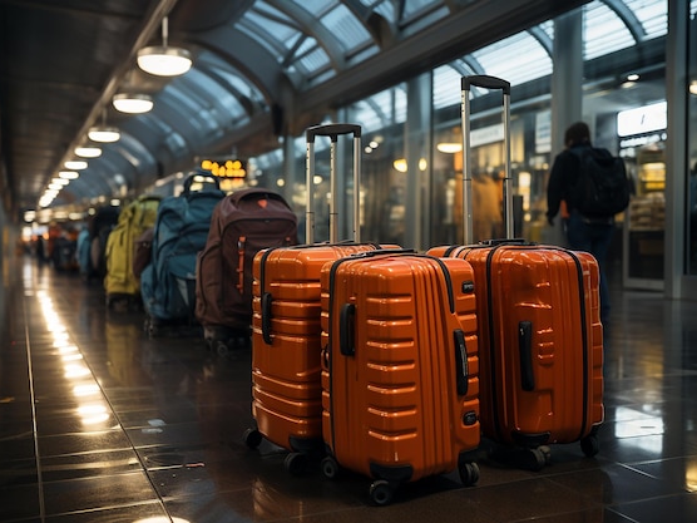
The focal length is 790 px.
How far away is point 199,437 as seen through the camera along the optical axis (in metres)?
3.79

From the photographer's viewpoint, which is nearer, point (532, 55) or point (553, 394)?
point (553, 394)

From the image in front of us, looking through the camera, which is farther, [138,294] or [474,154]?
[474,154]

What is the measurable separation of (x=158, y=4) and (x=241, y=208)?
5.85 m

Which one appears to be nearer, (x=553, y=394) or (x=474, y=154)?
(x=553, y=394)

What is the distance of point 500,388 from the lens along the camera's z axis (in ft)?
10.6

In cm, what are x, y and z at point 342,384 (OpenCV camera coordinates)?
(-2, 45, 288)

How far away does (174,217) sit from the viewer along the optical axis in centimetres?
777

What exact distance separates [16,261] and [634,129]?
4105 cm

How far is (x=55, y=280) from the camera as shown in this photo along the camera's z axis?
2072 cm

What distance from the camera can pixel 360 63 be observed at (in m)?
15.8

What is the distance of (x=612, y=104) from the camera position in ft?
47.6

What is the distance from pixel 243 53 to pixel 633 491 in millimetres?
16103

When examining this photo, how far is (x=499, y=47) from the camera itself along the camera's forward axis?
44.3 feet

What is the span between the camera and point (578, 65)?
41.7 feet

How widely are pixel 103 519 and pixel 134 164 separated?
120 ft

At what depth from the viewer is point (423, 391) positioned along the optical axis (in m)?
2.75

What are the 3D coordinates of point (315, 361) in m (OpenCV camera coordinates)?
(-0.13, 0.40, 3.16)

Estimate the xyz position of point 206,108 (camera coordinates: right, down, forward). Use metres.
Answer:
(-4.34, -4.67, 24.20)

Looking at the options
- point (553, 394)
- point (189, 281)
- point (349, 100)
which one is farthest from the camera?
point (349, 100)

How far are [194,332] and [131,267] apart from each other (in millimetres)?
2675

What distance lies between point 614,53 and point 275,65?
798 cm

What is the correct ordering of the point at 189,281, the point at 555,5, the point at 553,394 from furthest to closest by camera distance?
the point at 555,5 > the point at 189,281 > the point at 553,394
